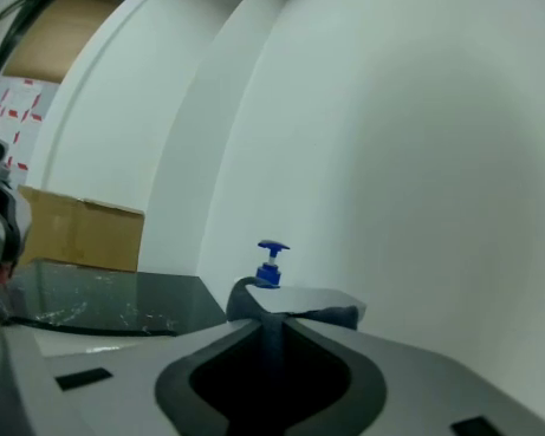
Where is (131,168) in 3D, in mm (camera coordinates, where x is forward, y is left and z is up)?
(702, 654, 243)

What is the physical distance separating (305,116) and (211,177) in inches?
15.48

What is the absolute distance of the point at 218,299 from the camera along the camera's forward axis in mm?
423

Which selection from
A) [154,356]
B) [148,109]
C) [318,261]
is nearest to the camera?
[154,356]

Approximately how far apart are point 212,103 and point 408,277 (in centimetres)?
72.8

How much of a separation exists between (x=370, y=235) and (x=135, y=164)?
0.955 m

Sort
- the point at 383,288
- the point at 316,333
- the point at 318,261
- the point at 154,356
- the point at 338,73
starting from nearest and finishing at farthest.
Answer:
the point at 154,356
the point at 316,333
the point at 383,288
the point at 318,261
the point at 338,73

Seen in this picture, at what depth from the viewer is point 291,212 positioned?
0.996ft

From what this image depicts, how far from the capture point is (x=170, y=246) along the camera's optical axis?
539mm

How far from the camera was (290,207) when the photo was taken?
30.8cm

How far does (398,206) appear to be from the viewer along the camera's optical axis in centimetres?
17.2

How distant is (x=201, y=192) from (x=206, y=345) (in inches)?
22.97

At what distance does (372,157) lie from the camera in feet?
0.682

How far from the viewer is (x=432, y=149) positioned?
0.495 ft

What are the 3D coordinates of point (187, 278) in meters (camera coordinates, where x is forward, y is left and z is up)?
(0.524, 0.276, -0.192)

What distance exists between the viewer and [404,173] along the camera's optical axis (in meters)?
0.173

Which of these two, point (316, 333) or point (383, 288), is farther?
point (383, 288)

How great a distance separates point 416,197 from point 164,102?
3.476 feet

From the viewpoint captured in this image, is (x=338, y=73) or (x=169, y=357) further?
(x=338, y=73)

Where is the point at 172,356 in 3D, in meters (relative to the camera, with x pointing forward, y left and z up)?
(0.051, 0.038, -0.052)

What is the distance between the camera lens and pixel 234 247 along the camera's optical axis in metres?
0.422

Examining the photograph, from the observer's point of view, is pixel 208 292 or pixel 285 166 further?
pixel 208 292

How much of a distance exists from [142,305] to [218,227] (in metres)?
0.291
